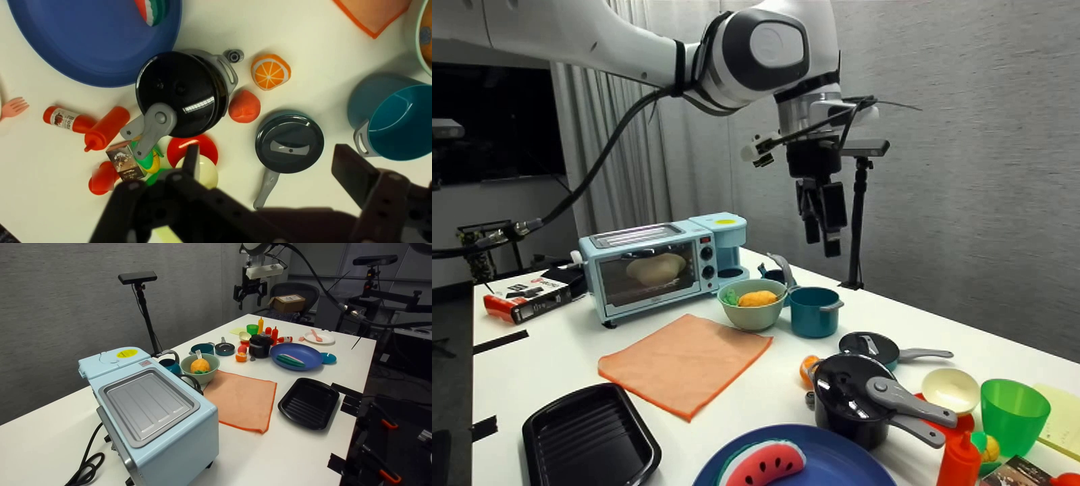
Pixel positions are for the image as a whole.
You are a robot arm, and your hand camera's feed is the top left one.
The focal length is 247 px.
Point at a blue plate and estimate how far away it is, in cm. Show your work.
Location: (91, 36)
Edges: (30, 43), (174, 43)
Size in the image = 174 - 30 = 144 px
Actual size ≈ 22.1 cm
Distance = focal length · actual size / size in the image = 247 · 22.1 / 144 = 37.9 cm
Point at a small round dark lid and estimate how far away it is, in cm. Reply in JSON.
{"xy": [291, 134], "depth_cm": 41.0}
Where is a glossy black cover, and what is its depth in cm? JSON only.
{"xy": [178, 89], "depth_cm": 31.8}
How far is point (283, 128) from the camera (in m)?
0.407
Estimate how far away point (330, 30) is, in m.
0.371
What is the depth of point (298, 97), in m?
0.416
